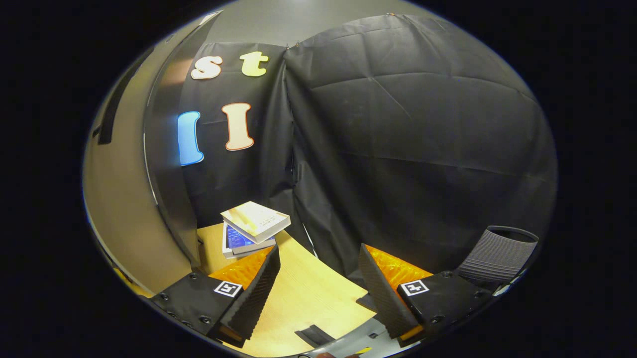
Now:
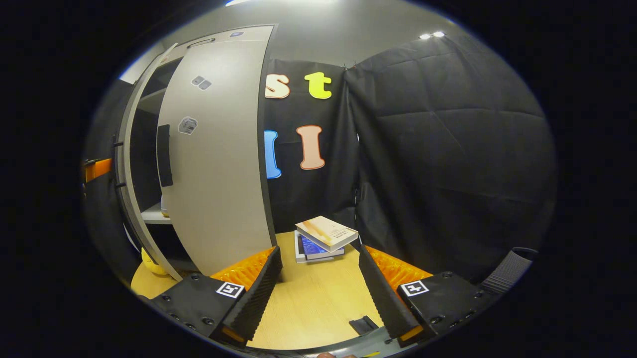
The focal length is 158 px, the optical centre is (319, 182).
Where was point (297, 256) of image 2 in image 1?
[224, 251]
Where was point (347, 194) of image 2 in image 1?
[281, 175]
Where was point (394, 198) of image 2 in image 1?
[333, 175]
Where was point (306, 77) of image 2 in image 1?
[242, 57]
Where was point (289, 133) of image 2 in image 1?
[213, 113]
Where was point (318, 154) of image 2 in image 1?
[245, 133]
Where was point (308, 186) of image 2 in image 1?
[236, 169]
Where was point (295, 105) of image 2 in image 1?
[225, 84]
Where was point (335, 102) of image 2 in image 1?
[269, 79]
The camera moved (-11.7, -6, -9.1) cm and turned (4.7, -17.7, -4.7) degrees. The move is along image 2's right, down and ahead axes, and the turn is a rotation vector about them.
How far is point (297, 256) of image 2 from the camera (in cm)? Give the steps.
In image 1: (224, 251)
Lens distortion: too large to triangulate
Depth by eye ~ 57.9 cm
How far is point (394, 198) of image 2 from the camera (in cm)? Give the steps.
In image 1: (333, 175)
Lens distortion: too large to triangulate
Depth by eye ~ 77.4 cm
